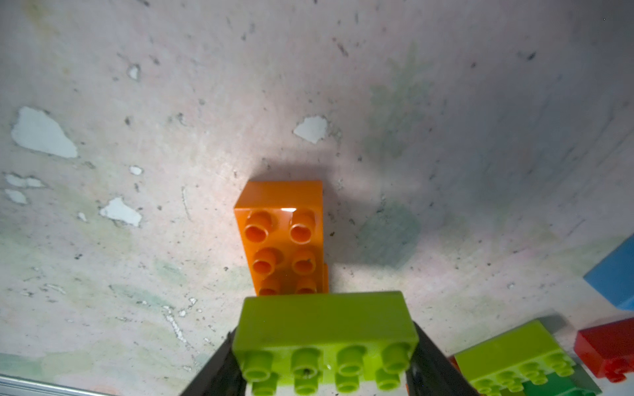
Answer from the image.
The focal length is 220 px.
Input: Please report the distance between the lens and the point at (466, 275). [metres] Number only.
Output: 0.128
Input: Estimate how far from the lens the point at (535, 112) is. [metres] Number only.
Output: 0.082
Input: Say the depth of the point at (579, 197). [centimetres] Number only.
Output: 10.2
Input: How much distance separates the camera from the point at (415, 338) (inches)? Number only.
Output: 2.8
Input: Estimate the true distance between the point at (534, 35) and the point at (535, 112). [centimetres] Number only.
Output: 2.5
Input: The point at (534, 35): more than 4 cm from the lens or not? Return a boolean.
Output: True
